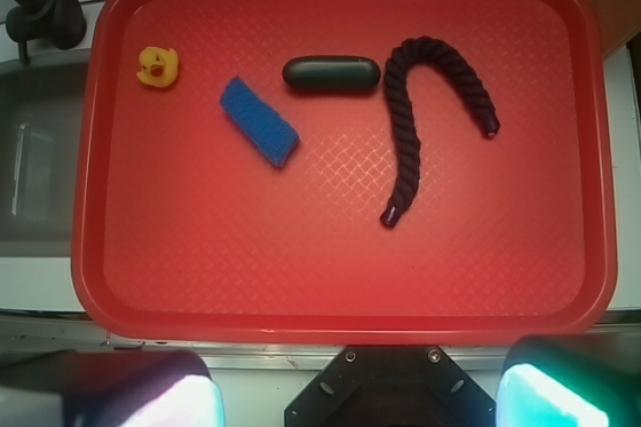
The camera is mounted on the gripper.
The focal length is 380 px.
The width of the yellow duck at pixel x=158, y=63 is 2.9 centimeters.
